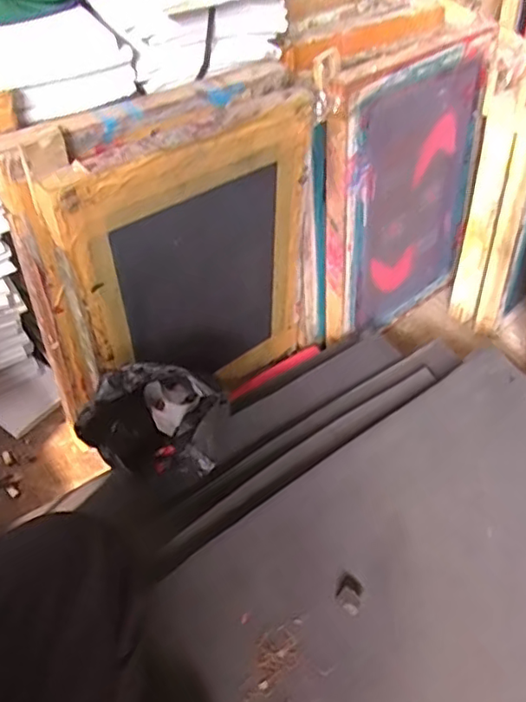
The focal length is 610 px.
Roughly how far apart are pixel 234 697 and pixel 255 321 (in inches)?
19.54

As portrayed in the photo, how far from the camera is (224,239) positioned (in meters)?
0.760

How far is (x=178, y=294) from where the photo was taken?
2.528ft

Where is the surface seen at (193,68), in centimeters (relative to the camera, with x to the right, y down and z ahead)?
(-7.8, -31.8, 69.4)

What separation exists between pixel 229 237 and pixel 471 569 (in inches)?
19.20

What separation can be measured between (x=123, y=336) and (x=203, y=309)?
0.123 meters

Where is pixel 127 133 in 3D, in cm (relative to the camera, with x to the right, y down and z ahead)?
(-14.1, -22.6, 64.1)

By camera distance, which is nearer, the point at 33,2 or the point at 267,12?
the point at 33,2

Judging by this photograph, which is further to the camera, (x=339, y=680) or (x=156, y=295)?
(x=156, y=295)

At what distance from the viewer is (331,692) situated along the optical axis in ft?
1.936

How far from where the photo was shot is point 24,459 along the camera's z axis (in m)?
0.875

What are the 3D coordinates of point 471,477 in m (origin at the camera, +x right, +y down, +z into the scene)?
(0.266, 0.162, 0.767)

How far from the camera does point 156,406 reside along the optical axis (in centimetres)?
81.1

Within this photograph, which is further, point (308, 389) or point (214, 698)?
point (308, 389)

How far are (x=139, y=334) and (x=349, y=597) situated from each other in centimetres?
39.4

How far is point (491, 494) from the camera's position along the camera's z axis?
0.759m

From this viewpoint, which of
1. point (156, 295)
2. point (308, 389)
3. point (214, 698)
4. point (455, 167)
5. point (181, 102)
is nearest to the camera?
point (214, 698)

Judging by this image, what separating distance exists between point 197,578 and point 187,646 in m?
0.064

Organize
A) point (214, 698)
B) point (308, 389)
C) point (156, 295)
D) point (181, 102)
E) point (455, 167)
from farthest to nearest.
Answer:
1. point (455, 167)
2. point (308, 389)
3. point (156, 295)
4. point (181, 102)
5. point (214, 698)

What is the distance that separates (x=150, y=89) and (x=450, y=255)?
665 mm

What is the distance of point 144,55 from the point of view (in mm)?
655

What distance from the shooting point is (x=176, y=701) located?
1.857ft

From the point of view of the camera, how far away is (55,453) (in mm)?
879
